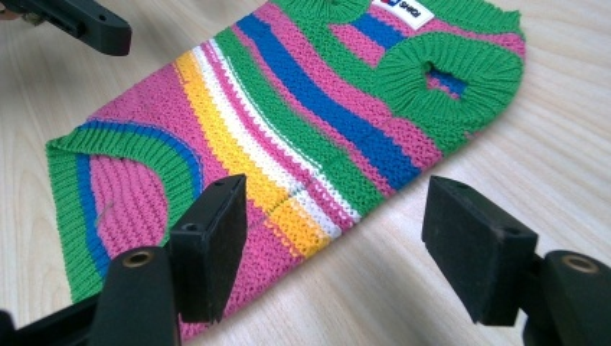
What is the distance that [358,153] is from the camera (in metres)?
0.15

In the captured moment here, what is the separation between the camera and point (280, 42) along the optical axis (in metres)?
0.19

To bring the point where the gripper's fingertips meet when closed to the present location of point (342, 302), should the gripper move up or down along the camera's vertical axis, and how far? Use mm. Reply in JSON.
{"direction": "down", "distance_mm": 47}

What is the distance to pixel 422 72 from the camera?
159mm

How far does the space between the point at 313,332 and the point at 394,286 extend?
38mm

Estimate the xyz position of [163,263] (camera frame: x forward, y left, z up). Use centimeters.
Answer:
(6.3, 2.9, -1.8)

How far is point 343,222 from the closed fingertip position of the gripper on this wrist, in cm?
3.0

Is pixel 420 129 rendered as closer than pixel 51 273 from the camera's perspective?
Yes

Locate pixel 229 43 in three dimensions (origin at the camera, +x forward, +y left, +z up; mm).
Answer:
(206, 50, 85)

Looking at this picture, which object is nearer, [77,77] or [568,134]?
[568,134]

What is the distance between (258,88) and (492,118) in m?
0.12

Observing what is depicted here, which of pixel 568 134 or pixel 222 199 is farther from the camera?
pixel 568 134

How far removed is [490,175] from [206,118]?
0.495 ft

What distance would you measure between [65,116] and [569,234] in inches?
11.85

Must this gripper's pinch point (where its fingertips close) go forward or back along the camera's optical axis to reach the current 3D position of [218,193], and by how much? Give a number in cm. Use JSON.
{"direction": "back", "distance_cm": 2.8}

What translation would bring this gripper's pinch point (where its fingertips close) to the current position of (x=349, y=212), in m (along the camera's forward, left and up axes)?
(0.026, -0.011, -0.011)

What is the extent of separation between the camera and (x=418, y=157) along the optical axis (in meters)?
0.14

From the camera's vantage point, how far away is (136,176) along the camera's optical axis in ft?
0.58

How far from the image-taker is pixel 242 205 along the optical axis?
9.3 cm

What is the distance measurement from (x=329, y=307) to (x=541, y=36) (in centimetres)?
17.4

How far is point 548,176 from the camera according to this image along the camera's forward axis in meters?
0.13

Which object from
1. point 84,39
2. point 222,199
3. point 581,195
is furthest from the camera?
point 84,39

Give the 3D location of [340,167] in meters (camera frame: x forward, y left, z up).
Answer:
(0.147, -0.017, 0.002)

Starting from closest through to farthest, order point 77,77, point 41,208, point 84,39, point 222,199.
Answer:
point 222,199 < point 84,39 < point 41,208 < point 77,77

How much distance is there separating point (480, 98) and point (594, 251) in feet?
0.25

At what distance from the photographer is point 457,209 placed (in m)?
0.08

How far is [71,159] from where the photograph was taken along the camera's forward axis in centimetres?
19.3
